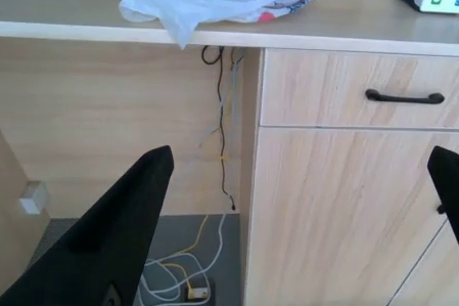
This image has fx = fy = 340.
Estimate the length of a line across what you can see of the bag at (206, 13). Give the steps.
Real size: about 20.7 cm
Edges: (122, 13), (287, 13)
Apparent size = 287 - 122 = 165 px
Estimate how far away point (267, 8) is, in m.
0.431
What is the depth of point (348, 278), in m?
0.894
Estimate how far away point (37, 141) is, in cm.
100.9
